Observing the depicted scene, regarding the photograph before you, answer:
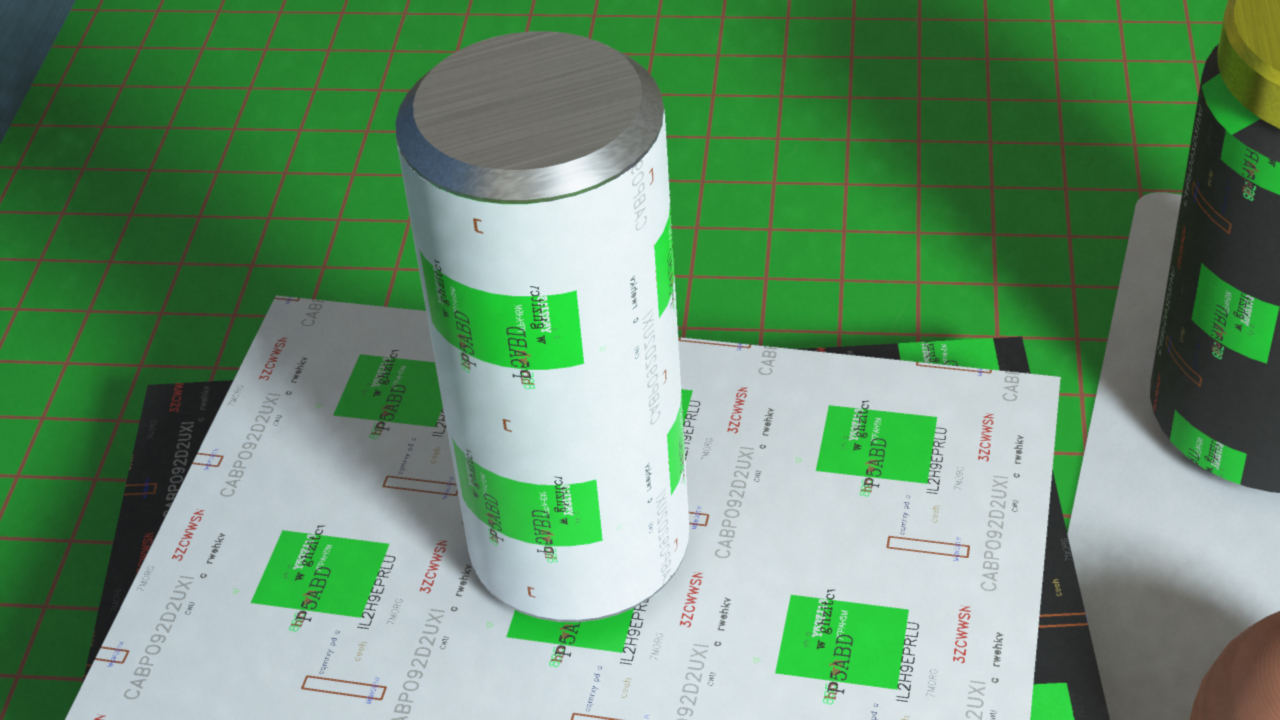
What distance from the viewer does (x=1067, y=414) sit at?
1.883 ft

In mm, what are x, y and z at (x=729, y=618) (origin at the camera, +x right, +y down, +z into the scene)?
(21, 60, 471)

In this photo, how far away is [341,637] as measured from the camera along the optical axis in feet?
1.554

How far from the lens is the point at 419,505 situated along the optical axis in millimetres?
502

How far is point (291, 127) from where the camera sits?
0.691m

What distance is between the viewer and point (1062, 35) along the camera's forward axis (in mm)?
704

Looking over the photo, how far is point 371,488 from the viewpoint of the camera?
1.664 feet

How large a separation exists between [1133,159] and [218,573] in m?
0.329

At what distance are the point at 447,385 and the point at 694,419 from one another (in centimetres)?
10.3

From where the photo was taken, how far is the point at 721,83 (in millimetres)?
695

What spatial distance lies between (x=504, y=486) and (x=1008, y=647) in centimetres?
12.1

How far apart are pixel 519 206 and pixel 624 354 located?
1.90 inches

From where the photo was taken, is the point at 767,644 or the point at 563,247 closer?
the point at 563,247

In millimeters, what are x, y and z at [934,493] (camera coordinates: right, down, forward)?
(72, 33, 496)

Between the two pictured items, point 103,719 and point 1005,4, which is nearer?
point 103,719

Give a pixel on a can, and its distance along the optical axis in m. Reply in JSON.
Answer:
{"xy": [552, 316], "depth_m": 0.401}

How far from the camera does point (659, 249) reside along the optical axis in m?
0.410

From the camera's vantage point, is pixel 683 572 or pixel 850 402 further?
pixel 850 402
